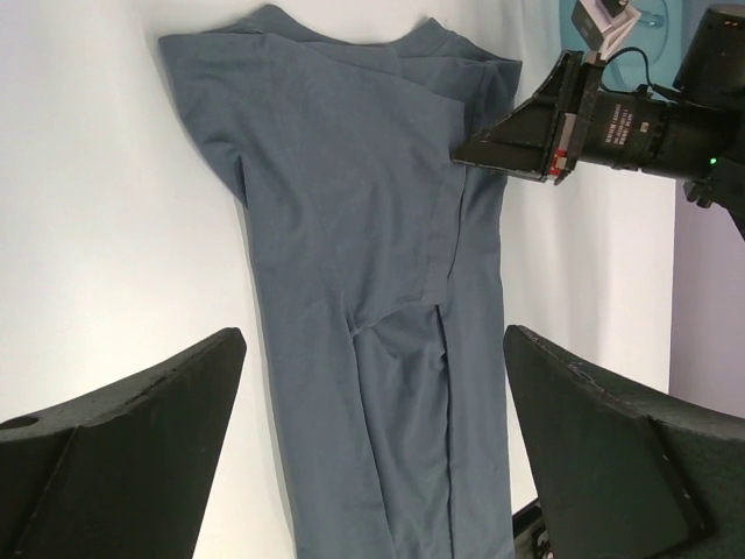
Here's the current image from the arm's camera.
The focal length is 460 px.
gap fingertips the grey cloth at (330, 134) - 242 mm.
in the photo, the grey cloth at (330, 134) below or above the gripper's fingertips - Above.
